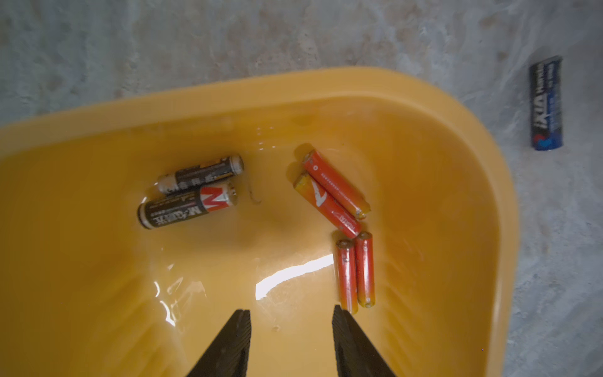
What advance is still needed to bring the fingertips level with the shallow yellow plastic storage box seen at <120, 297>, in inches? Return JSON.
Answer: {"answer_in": 0.4}
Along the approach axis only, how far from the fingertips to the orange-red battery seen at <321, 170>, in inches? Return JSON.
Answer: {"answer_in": 1.4}
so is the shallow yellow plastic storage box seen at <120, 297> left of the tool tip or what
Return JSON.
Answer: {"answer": true}
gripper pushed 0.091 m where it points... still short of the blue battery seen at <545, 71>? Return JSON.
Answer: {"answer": false}
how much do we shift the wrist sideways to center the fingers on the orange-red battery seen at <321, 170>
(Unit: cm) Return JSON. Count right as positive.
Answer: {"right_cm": 1.3}
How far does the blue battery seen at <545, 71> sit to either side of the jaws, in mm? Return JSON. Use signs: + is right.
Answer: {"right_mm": 124}
